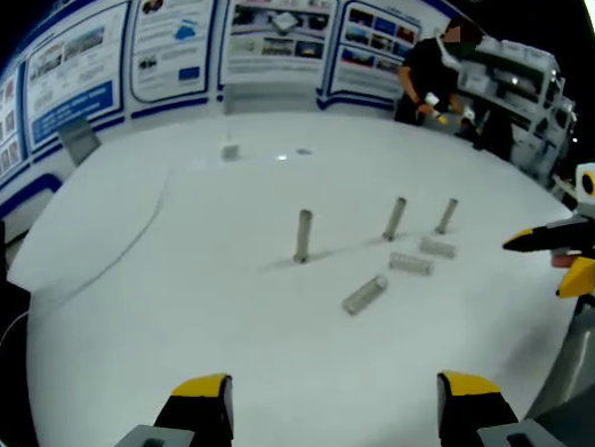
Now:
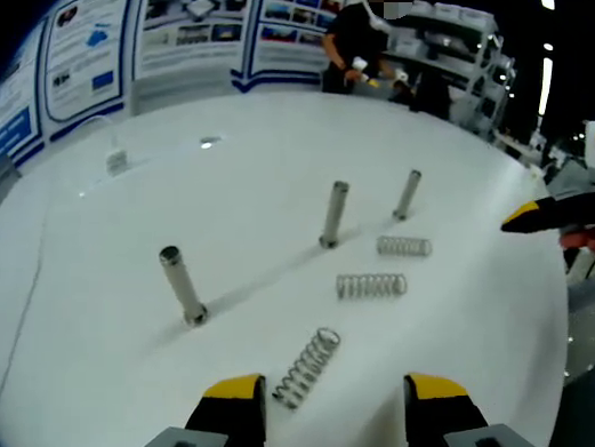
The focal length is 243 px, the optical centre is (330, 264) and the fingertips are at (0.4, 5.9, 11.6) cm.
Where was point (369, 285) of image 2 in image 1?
[411, 264]
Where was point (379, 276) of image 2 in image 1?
[418, 260]
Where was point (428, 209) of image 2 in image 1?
[464, 230]
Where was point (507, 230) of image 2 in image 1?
[508, 248]
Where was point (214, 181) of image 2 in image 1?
[311, 184]
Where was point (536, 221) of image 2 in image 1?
[532, 243]
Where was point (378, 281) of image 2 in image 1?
[417, 263]
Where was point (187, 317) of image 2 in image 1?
[296, 257]
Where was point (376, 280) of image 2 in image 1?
[416, 262]
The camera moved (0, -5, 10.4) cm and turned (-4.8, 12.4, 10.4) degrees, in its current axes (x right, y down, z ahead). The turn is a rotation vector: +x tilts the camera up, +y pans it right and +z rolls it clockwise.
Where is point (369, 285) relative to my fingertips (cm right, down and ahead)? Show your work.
Same point in image 1: (411, 264)
Lens distortion: small
With the camera's turn undone = (411, 264) rotated by (4.8, -12.4, -10.4) degrees = (353, 235)
Shift in y = 235 - 285 = -50 px
Pixels from centre = 235 - 264 = -29 px
Depth = (focal length * move down - pixels from centre * move ahead) / shift = (243 * (-5) - (-29) * 10.4) / (-50) = (-1215 - (-301.6)) / (-50) = -913.4 / (-50) = 18.3 cm
Right of the camera = (x - centre x) * depth / focal length = (369 - 330) * 18.3 / 243 = 2.9 cm
Down from the camera = (y - centre y) * depth / focal length = (285 - 264) * 18.3 / 243 = 1.6 cm
From the fingertips = (right, down, depth) - fingertips = (2.9, 1.6, 18.3) - (0.4, 5.9, 11.6) = (2.5, -4.3, 6.7) cm
Would closing now pinch that exact spot? no
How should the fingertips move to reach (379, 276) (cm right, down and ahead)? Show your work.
Same point in image 1: (418, 260)
Lens distortion: small
With the camera's turn undone = (418, 260) rotated by (4.8, -12.4, -10.4) degrees = (359, 230)
Shift in y = 230 - 276 = -46 px
Pixels from centre = 230 - 264 = -34 px
Depth = (focal length * move down - pixels from centre * move ahead) / shift = (243 * (-5) - (-34) * 10.4) / (-46) = (-1215 - (-353.6)) / (-46) = -861.4 / (-46) = 18.7 cm
Right of the camera = (x - centre x) * depth / focal length = (379 - 330) * 18.7 / 243 = 3.8 cm
Down from the camera = (y - centre y) * depth / focal length = (276 - 264) * 18.7 / 243 = 0.9 cm
From the fingertips = (right, down, depth) - fingertips = (3.8, 0.9, 18.7) - (0.4, 5.9, 11.6) = (3.4, -5.0, 7.1) cm
Would closing now pinch that exact spot? no
